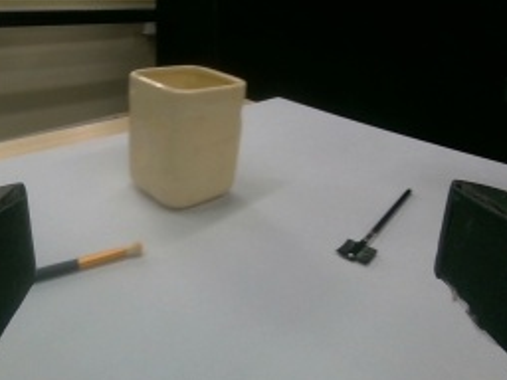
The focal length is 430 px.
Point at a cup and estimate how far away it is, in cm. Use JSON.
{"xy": [185, 95], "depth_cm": 33.3}
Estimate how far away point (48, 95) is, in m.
1.68
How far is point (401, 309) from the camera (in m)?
0.29
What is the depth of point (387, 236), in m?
0.37
